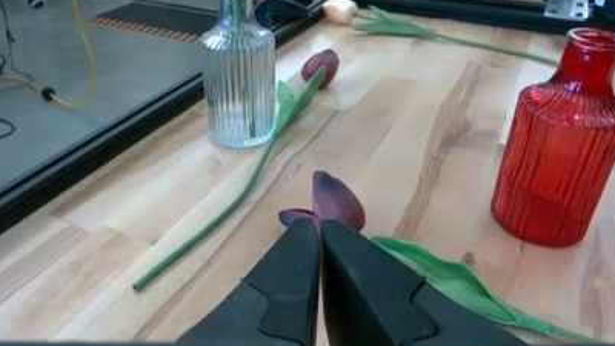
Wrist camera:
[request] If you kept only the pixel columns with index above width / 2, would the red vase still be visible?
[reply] yes
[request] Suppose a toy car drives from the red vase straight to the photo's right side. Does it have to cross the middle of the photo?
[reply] no
